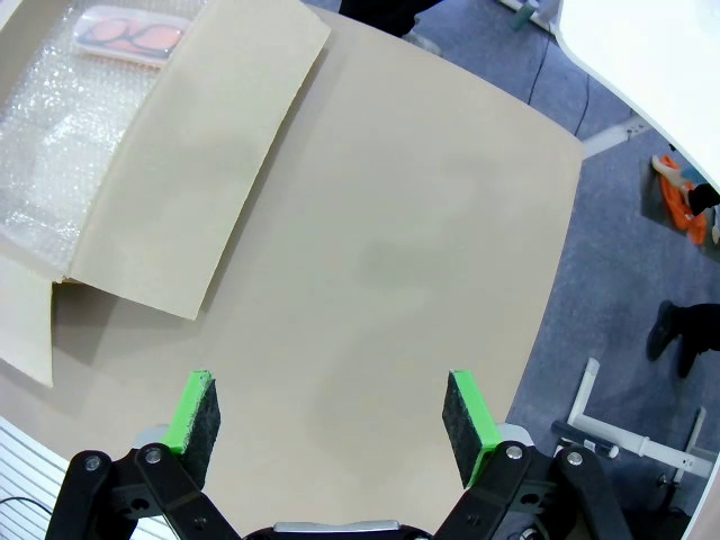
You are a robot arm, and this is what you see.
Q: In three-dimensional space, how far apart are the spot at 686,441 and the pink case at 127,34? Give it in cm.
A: Approx. 262.7cm
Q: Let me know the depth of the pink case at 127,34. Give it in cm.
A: Approx. 34.1cm
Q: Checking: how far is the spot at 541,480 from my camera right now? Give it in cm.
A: Approx. 8.3cm
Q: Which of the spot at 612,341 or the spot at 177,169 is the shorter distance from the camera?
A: The spot at 177,169
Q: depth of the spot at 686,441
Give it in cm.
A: Approx. 155.1cm
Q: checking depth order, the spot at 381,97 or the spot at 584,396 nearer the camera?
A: The spot at 381,97
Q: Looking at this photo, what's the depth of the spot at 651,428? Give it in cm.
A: Approx. 149.9cm
